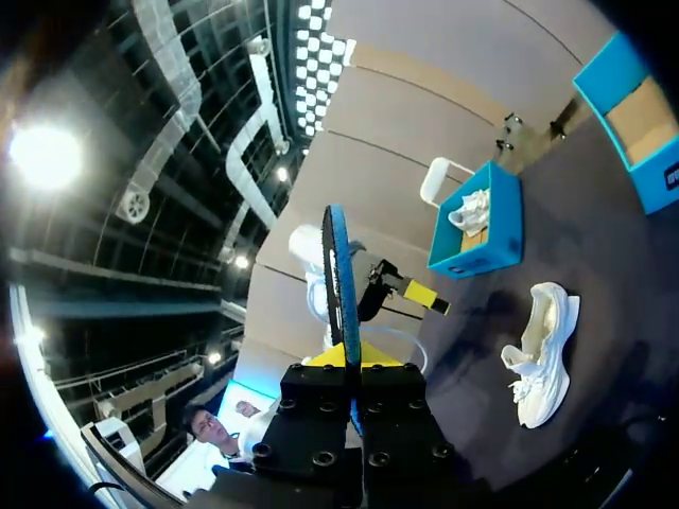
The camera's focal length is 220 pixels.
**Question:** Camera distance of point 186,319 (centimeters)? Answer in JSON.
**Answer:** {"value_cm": 435.9}

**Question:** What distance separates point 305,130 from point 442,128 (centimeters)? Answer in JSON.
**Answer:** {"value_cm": 482.1}

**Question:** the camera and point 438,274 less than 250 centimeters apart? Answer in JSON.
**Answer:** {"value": true}

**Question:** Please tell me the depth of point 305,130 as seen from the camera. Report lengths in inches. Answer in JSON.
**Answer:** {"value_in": 212.9}

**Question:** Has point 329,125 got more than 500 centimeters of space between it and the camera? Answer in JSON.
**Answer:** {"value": false}

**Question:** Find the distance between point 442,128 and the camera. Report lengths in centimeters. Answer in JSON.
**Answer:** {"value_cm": 184.4}

